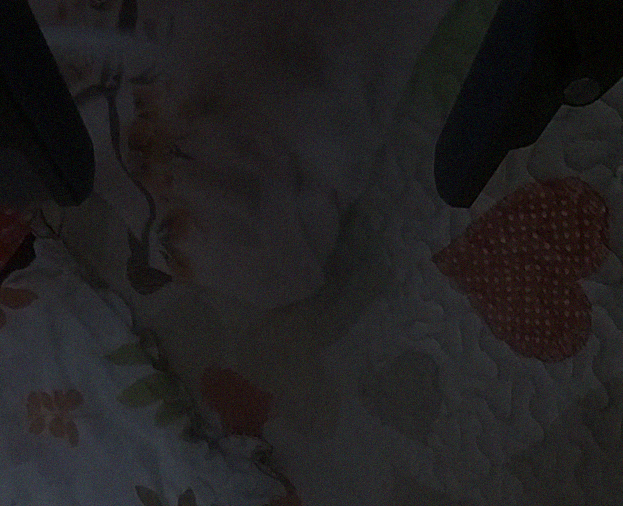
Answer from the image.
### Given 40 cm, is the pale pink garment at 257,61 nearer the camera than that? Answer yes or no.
yes

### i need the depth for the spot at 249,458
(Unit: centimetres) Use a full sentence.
The camera sees the spot at 249,458 at a depth of 43.9 cm.

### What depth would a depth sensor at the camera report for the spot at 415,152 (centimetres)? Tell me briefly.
The spot at 415,152 is at a depth of 25.1 cm.

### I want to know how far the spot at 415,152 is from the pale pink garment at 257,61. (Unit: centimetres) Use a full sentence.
As the crow flies, the spot at 415,152 to the pale pink garment at 257,61 is 11.6 cm.

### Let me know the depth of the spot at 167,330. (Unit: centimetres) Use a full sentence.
From where the picture was taken, the spot at 167,330 is about 48.5 cm away.

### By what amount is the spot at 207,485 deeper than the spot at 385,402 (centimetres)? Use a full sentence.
The spot at 207,485 is more remote from the camera than the spot at 385,402 by 13.6 cm.

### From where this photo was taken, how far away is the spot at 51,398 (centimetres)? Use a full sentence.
The range from the camera to the spot at 51,398 is 46.9 cm.

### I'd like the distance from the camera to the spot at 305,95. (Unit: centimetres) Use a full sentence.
From where the picture was taken, the spot at 305,95 is about 28.6 cm away.

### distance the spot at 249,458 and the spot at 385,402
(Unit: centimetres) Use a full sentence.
From the spot at 249,458 to the spot at 385,402 it is 18.0 cm.

